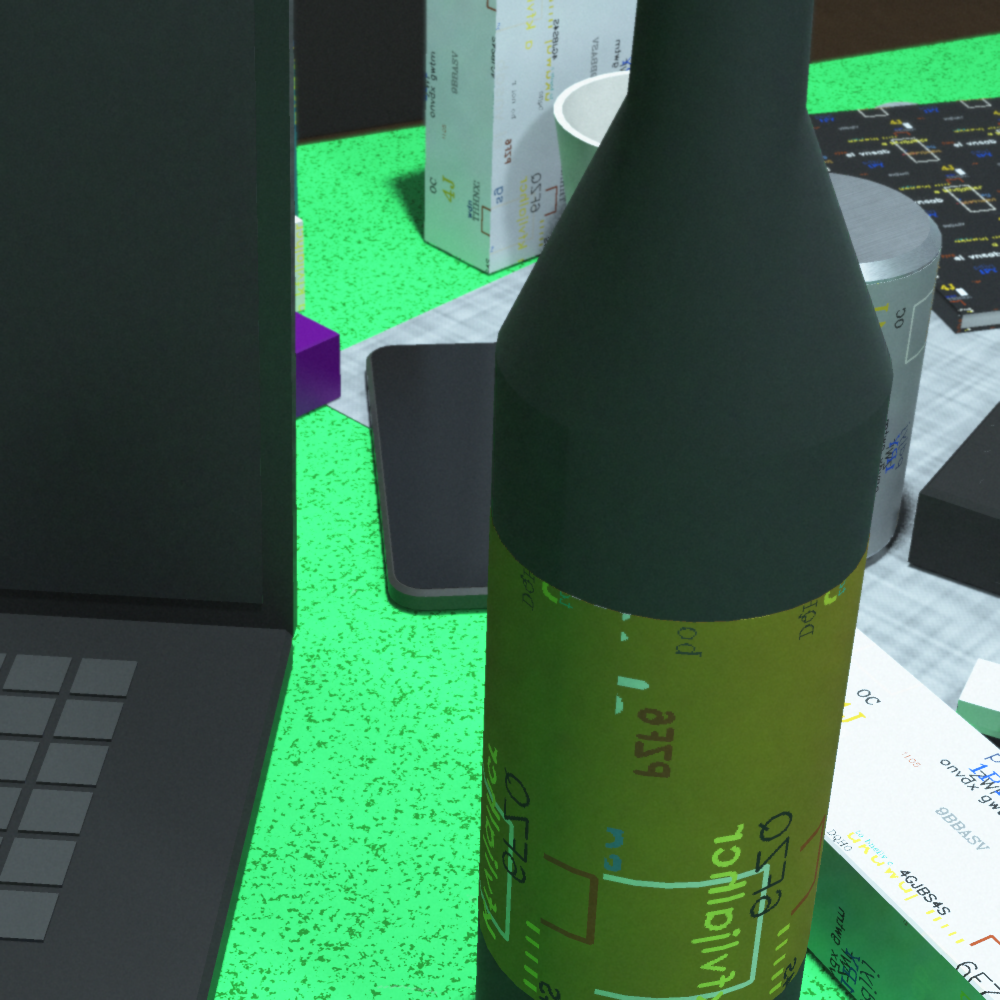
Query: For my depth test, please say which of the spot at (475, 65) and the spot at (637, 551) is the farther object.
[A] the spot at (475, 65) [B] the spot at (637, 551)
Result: A
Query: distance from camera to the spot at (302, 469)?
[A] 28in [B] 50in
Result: A
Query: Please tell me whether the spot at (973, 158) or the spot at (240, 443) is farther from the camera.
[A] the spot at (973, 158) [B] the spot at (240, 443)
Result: A
